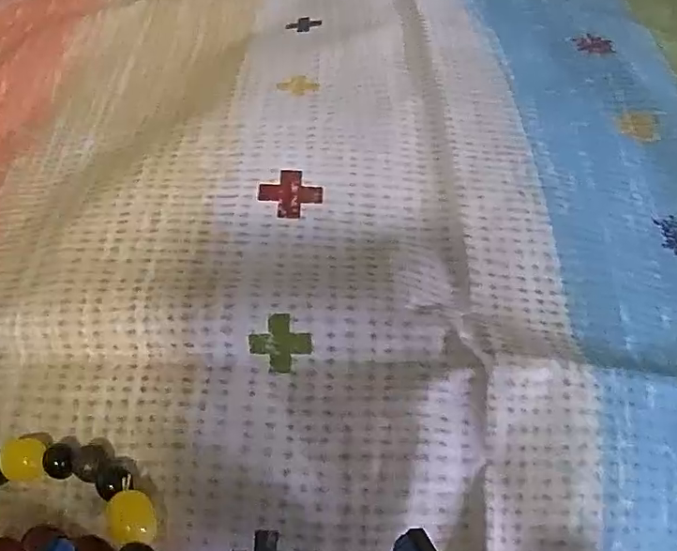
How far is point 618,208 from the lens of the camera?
0.620ft

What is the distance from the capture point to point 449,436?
13.7 centimetres

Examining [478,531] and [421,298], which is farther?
[421,298]

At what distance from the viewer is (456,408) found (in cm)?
14.1

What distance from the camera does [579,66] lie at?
0.799 feet

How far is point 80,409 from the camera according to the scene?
0.144 m

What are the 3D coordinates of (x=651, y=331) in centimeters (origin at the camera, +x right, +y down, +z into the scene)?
(9.7, 1.2, 16.0)

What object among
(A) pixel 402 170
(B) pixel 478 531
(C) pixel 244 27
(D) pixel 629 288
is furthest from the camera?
(C) pixel 244 27

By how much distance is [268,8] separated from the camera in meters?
0.265

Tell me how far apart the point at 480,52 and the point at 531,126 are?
0.174 ft

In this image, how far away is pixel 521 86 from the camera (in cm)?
22.7

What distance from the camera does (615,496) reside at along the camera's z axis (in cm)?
12.8

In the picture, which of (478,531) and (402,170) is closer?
(478,531)

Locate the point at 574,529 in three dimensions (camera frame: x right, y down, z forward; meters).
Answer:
(0.060, 0.058, 0.124)

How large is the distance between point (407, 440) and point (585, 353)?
6.0 cm

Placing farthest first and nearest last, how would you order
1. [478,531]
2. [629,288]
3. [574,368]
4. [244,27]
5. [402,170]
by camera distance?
[244,27]
[402,170]
[629,288]
[574,368]
[478,531]

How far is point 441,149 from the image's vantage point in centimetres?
19.9

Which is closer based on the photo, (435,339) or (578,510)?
(578,510)

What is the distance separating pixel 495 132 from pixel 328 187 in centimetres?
7.0

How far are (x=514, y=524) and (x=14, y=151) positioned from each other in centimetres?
22.7

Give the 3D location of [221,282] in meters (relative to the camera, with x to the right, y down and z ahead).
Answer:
(-0.033, 0.002, 0.164)

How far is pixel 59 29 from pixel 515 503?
12.00 inches

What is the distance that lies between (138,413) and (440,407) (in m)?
0.079
